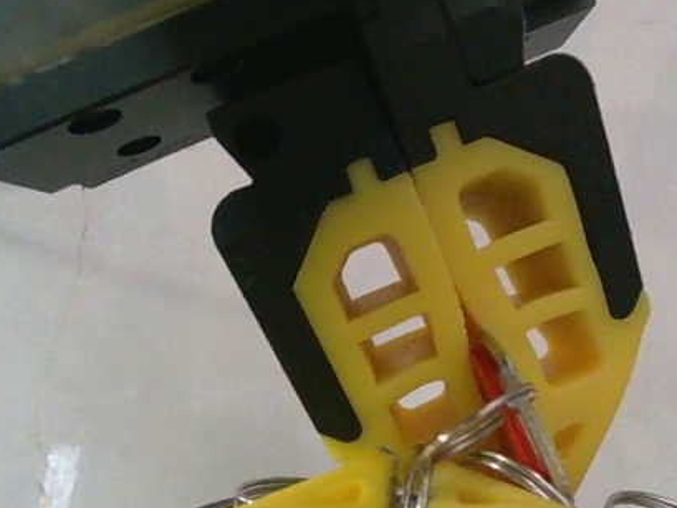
The spot at pixel <403, 442> sits 4 inches from the camera.
Measured in 3D, the distance from the spot at pixel <201, 258> to the spot at pixel <192, 421> is 3 inches.
The photo places the spot at pixel <15, 366> at a depth of 11 inches.
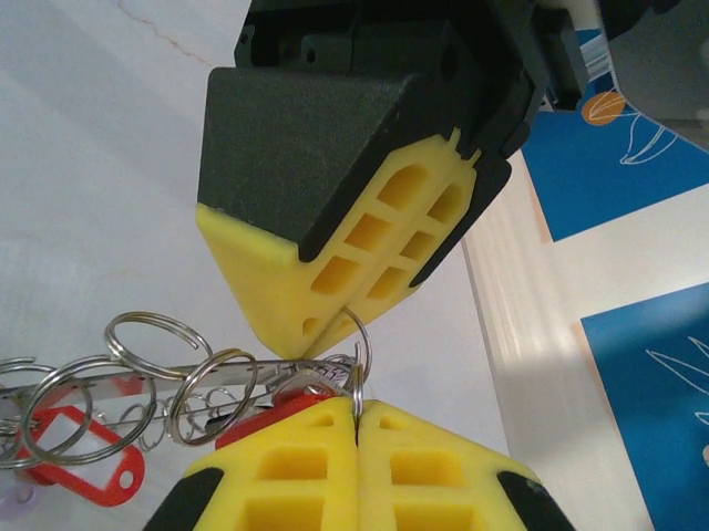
The spot at pixel <236, 309> sits 12 inches from the camera.
Measured in 3D, the distance from the spot at pixel <451, 414> to the spot at pixel <623, 333> is 10 inches.
The photo places the spot at pixel <445, 163> at a depth of 3 inches.
